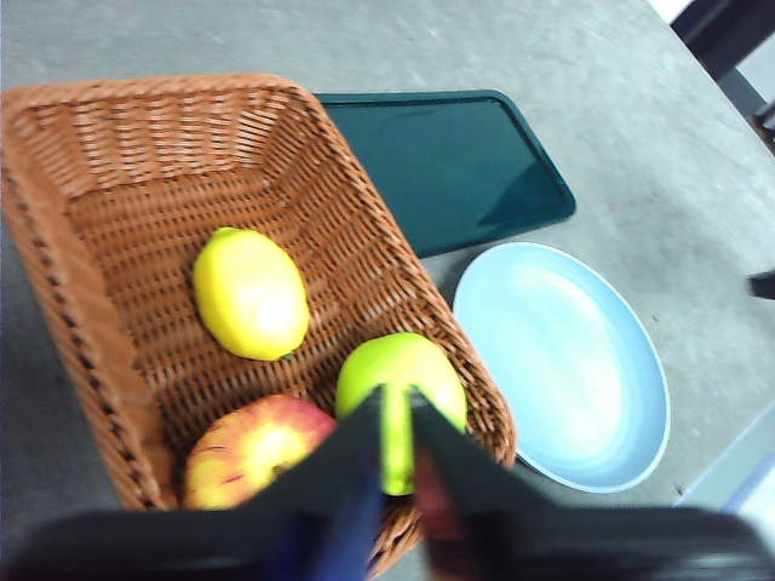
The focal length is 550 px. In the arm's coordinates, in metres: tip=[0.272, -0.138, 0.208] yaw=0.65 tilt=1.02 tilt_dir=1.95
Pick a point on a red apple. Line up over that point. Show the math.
Red apple: at (252, 447)
Spot straight below the gripper: (245, 543)
Error right in the picture ≈ -0.016 m
Error up in the picture ≈ 0.024 m
Picture right, in the arm's axes = (cos(yaw), sin(yaw)) = (cos(0.65), sin(0.65)) = (0.796, 0.605)
Picture up, in the arm's axes = (-sin(yaw), cos(yaw)) = (-0.605, 0.796)
Move = error right × picture right + error up × picture up = -0.016 × (0.796, 0.605) + 0.024 × (-0.605, 0.796) = (-0.027, 0.009) m
Goal = tip + move = (0.272, -0.138) + (-0.027, 0.009) = (0.245, -0.129) m
Length of the move = √((-0.027)² + 0.009²) = 0.028 m
Lined up before moving (within 0.02 m)? 0.028 ≥ 0.02, so no
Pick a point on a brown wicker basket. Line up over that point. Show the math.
Brown wicker basket: at (115, 145)
Spot straight below the gripper: (245, 543)
Error right in the picture ≈ -0.114 m
Error up in the picture ≈ 0.202 m
Picture right, in the arm's axes = (cos(yaw), sin(yaw)) = (cos(0.65), sin(0.65)) = (0.796, 0.605)
Picture up, in the arm's axes = (-sin(yaw), cos(yaw)) = (-0.605, 0.796)
Move = error right × picture right + error up × picture up = -0.114 × (0.796, 0.605) + 0.202 × (-0.605, 0.796) = (-0.213, 0.092) m
Goal = tip + move = (0.272, -0.138) + (-0.213, 0.092) = (0.059, -0.046) m
Length of the move = √((-0.213)² + 0.092²) = 0.232 m
Lined up before moving (within 0.02 m)? 0.232 ≥ 0.02, so no
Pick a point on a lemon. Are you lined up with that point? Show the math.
Lemon: at (250, 294)
Spot straight below the gripper: (245, 543)
Error right in the picture ≈ -0.026 m
Error up in the picture ≈ 0.105 m
Picture right, in the arm's axes = (cos(yaw), sin(yaw)) = (cos(0.65), sin(0.65)) = (0.796, 0.605)
Picture up, in the arm's axes = (-sin(yaw), cos(yaw)) = (-0.605, 0.796)
Move = error right × picture right + error up × picture up = -0.026 × (0.796, 0.605) + 0.105 × (-0.605, 0.796) = (-0.084, 0.068) m
Goal = tip + move = (0.272, -0.138) + (-0.084, 0.068) = (0.188, -0.070) m
Length of the move = √((-0.084)² + 0.068²) = 0.108 m
Lined up (within 0.02 m)? 0.108 ≥ 0.02, so no
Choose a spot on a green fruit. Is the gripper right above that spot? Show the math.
Green fruit: at (402, 369)
Spot straight below the gripper: (245, 543)
Error right in the picture ≈ 0.054 m
Error up in the picture ≈ 0.073 m
Picture right, in the arm's axes = (cos(yaw), sin(yaw)) = (cos(0.65), sin(0.65)) = (0.796, 0.605)
Picture up, in the arm's axes = (-sin(yaw), cos(yaw)) = (-0.605, 0.796)
Move = error right × picture right + error up × picture up = 0.054 × (0.796, 0.605) + 0.073 × (-0.605, 0.796) = (-0.001, 0.091) m
Goal = tip + move = (0.272, -0.138) + (-0.001, 0.091) = (0.271, -0.047) m
Length of the move = √((-0.001)² + 0.091²) = 0.091 m
Lined up (within 0.02 m)? 0.091 ≥ 0.02, so no
